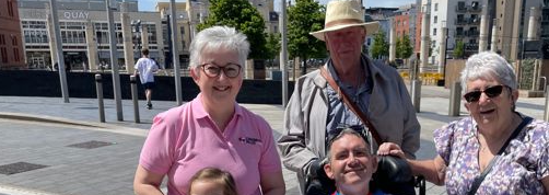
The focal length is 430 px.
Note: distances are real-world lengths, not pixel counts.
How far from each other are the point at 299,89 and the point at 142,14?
2989 inches

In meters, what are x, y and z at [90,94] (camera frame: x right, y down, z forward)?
(-6.47, -0.09, 15.66)

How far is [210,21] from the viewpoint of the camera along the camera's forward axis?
103ft

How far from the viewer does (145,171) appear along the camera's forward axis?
6.43 ft

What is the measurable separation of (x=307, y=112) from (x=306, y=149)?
0.22m

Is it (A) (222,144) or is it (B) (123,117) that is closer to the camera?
(A) (222,144)

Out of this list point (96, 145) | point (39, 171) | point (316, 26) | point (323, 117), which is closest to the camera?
point (323, 117)

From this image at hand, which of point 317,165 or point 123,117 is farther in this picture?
point 123,117

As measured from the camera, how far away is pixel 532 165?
1.76 m

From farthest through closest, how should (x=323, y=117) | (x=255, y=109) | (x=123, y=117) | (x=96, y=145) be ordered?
(x=255, y=109), (x=123, y=117), (x=96, y=145), (x=323, y=117)

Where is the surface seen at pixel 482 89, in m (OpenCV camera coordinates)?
(0.94, -0.04, 1.86)

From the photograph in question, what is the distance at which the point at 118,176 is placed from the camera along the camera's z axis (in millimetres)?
6043

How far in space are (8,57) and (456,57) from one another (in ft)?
199

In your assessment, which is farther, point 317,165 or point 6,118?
point 6,118

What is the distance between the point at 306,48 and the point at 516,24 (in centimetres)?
4558

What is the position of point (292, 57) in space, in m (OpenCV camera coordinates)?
(1.47, -3.17, 33.99)

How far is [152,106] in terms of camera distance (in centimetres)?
1360

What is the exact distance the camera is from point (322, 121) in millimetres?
2438

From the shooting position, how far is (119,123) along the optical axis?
10.3m

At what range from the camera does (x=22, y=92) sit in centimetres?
1585

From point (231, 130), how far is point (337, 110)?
0.73 metres

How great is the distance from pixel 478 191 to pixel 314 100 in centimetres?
103

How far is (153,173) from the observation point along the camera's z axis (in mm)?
1961
